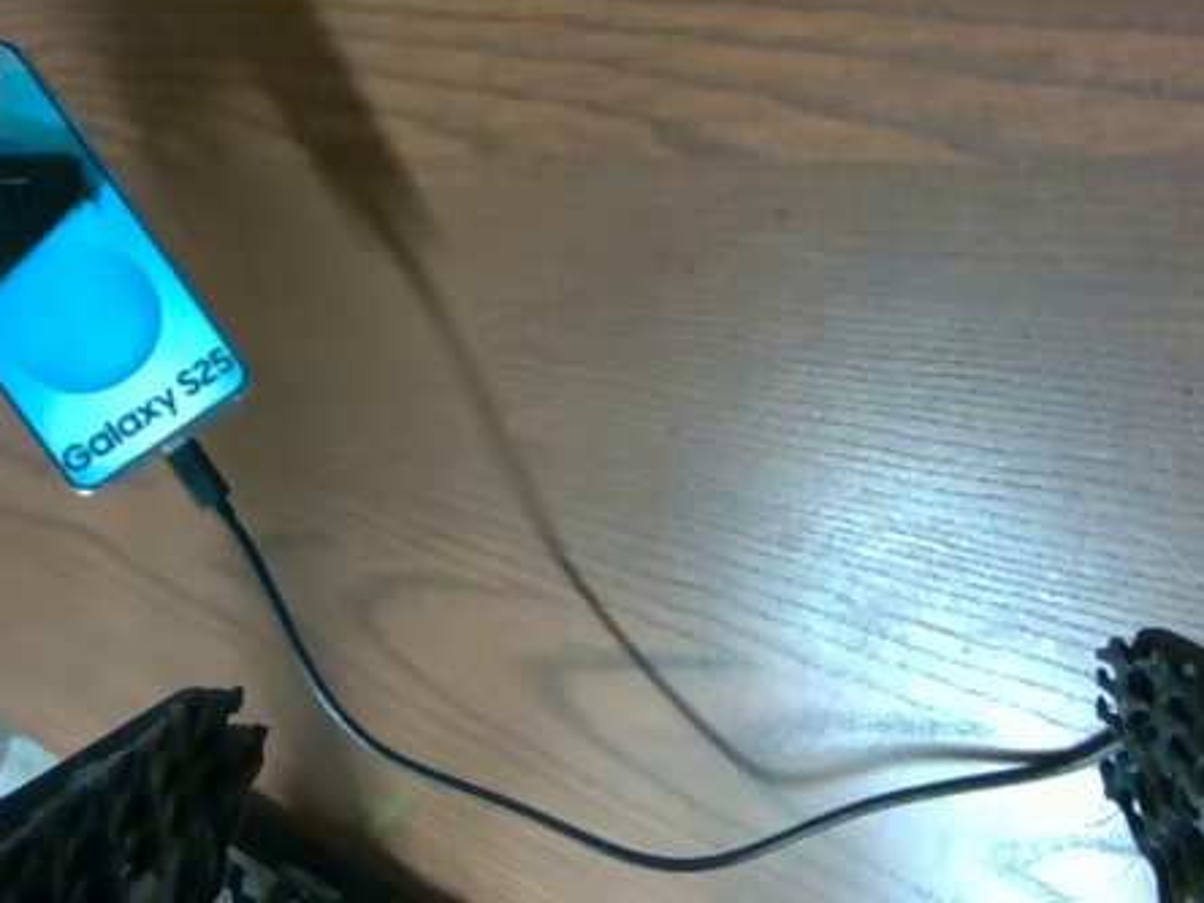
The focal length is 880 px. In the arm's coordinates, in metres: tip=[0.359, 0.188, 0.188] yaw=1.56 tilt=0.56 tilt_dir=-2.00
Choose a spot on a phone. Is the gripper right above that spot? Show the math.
Phone: pixel (98, 345)
Where the gripper would land: (980, 407)
Error right in the image: about -0.259 m
Error up in the image: about 0.013 m
Image right, in the arm's axes = (cos(yaw), sin(yaw)) = (cos(1.56), sin(1.56)) = (0.011, 1.000)
Image up, in the arm's axes = (-sin(yaw), cos(yaw)) = (-1.000, 0.011)
Move = error right * image right + error up * image up = -0.259 * (0.011, 1.000) + 0.013 * (-1.000, 0.011) = (-0.016, -0.259) m
Goal = tip + move = (0.359, 0.188) + (-0.016, -0.259) = (0.343, -0.071) m
Distance to move = sqrt((-0.016)^2 + (-0.259)^2) = 0.259 m
Lined up (within 0.02 m)? 0.259 >= 0.02, so no
